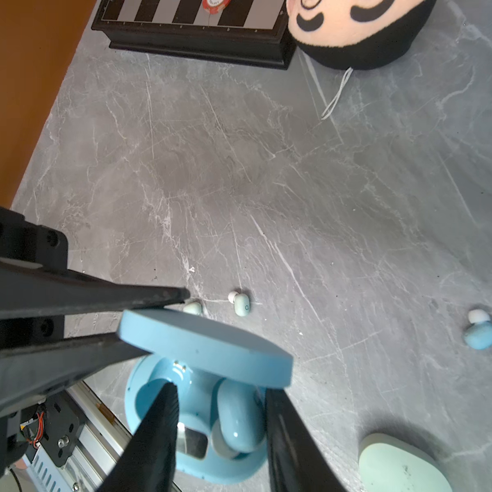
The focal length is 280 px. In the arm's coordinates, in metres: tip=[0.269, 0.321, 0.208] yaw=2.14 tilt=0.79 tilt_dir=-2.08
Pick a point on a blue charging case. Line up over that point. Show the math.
Blue charging case: pixel (222, 364)
Spot straight below the gripper: (221, 392)
Error right in the picture ≈ 0.011 m
Error up in the picture ≈ 0.014 m
Picture right, in the arm's axes = (cos(yaw), sin(yaw)) = (cos(2.14), sin(2.14)) = (-0.539, 0.842)
Picture up, in the arm's axes = (-sin(yaw), cos(yaw)) = (-0.842, -0.539)
Move = error right × picture right + error up × picture up = 0.011 × (-0.539, 0.842) + 0.014 × (-0.842, -0.539) = (-0.018, 0.002) m
Goal = tip + move = (0.269, 0.321) + (-0.018, 0.002) = (0.251, 0.323) m
Length of the move = √((-0.018)² + 0.002²) = 0.018 m
Lined up to begin with (within 0.02 m)? 0.018 < 0.02, so yes
